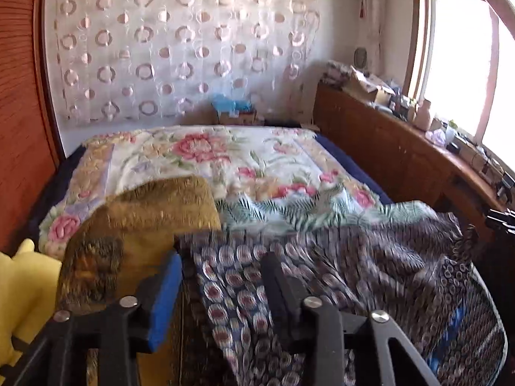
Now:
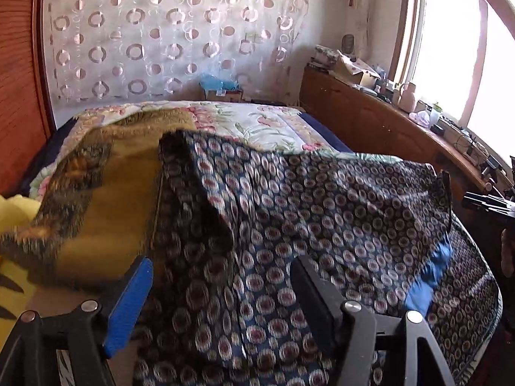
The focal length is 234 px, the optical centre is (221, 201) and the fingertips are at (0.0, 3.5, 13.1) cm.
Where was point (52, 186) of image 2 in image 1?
[63, 288]
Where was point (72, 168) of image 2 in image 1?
[81, 267]
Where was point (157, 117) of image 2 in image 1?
[171, 190]
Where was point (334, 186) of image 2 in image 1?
[365, 270]
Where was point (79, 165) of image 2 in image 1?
[89, 265]
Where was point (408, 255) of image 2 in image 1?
[426, 334]
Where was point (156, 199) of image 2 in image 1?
[179, 328]
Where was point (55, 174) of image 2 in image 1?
[64, 270]
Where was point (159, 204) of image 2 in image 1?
[183, 334]
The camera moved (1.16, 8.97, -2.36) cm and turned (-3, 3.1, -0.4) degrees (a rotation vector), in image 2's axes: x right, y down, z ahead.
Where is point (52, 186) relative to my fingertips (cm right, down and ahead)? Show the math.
Match in image 1: (63, 288)
Lens distortion: too large to triangulate
Depth ≈ 19.7 cm
Right of the camera ≈ -17.6 cm
Down from the camera ≈ -1.6 cm
From the fingertips = (right, down, depth) - fingertips = (-17.6, -1.6, 19.7) - (0.0, 3.5, 13.1) = (-17.6, -5.1, 6.6) cm
Would closing now pinch that exact spot? no
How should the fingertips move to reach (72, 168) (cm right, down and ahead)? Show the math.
Match in image 1: (81, 267)
Lens distortion: too large to triangulate
Depth ≈ 21.4 cm
Right of the camera ≈ -16.1 cm
Down from the camera ≈ -3.6 cm
From the fingertips = (right, down, depth) - fingertips = (-16.1, -3.6, 21.4) - (0.0, 3.5, 13.1) = (-16.1, -7.1, 8.3) cm
Would closing now pinch that exact spot? no
